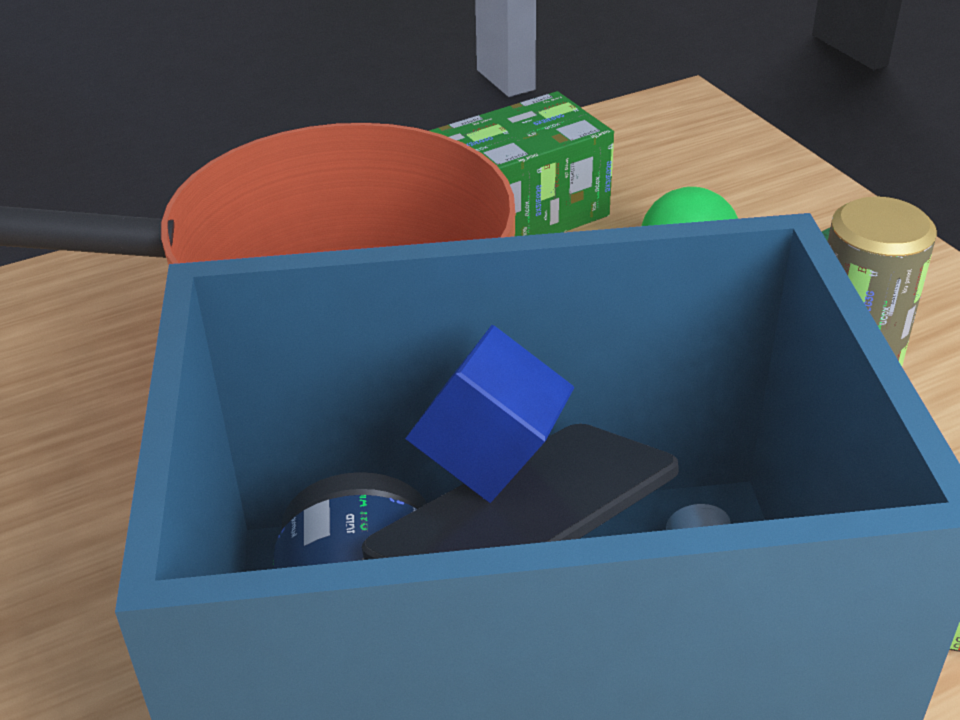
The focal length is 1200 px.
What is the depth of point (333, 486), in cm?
56.3
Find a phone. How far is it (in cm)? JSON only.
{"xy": [536, 498], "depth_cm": 53.7}
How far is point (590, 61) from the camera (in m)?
2.658
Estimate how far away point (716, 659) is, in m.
0.447
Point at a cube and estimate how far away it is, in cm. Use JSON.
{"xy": [491, 414], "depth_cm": 51.4}
